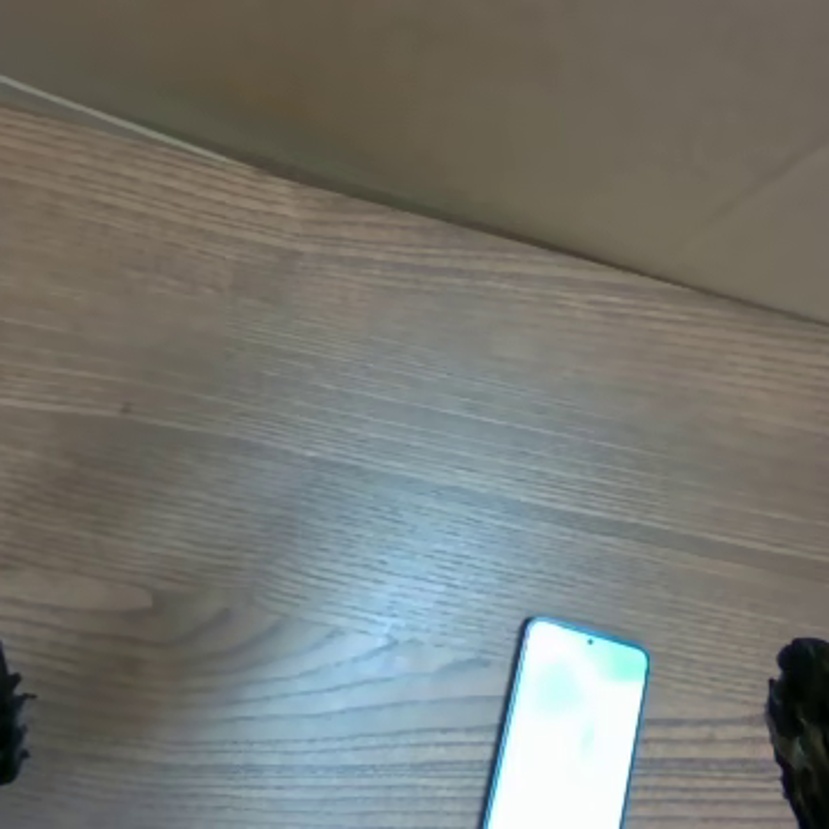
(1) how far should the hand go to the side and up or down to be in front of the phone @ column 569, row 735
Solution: right: 10.7 centimetres, then down: 26.3 centimetres
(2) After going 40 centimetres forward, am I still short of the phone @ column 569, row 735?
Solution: no
